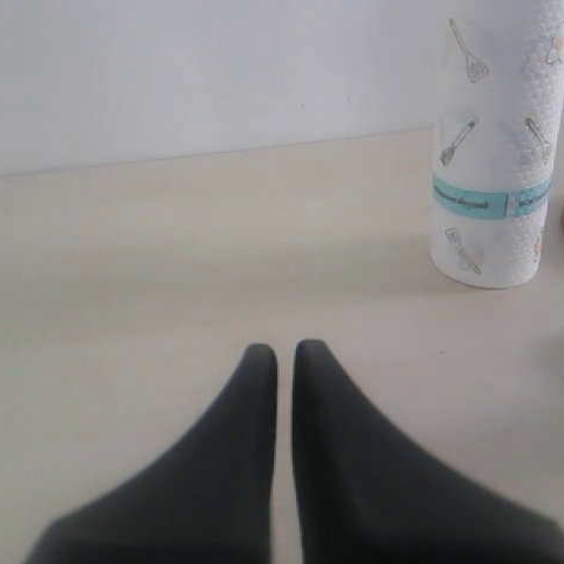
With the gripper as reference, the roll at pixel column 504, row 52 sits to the right.
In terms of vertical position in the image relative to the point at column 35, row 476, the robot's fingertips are further up.
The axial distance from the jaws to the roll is 25 cm.
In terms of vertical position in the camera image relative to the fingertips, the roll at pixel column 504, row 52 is further up.
